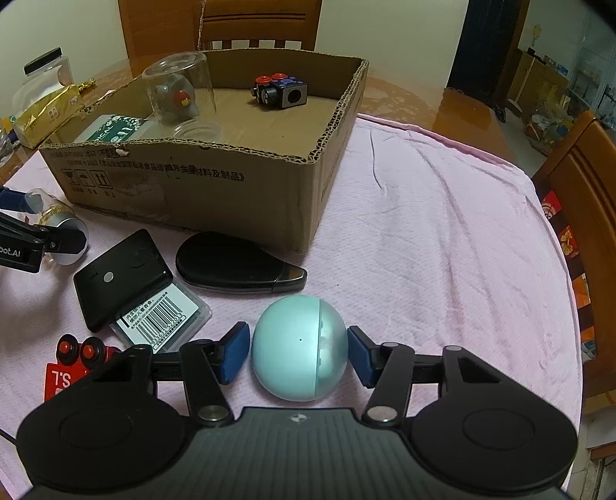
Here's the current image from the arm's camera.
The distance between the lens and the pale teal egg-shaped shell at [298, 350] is 12.3 centimeters.
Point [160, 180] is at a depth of 15.7 centimeters.
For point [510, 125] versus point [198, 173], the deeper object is point [510, 125].
